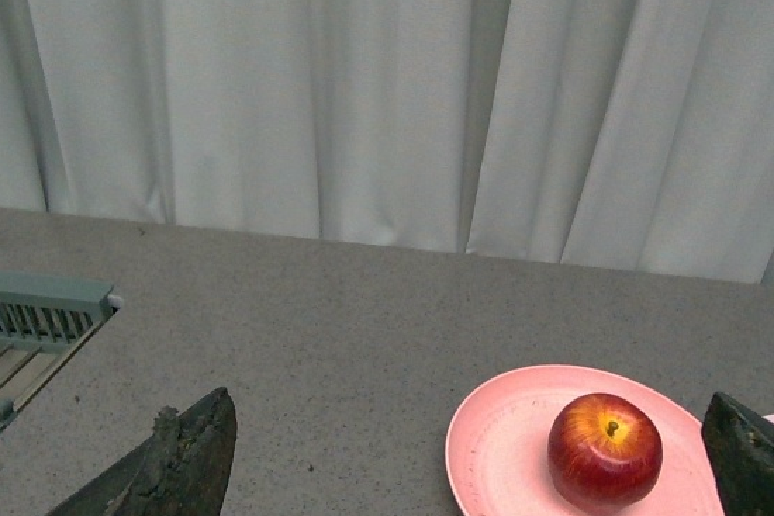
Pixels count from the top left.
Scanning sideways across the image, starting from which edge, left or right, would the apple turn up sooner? right
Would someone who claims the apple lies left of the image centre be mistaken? yes
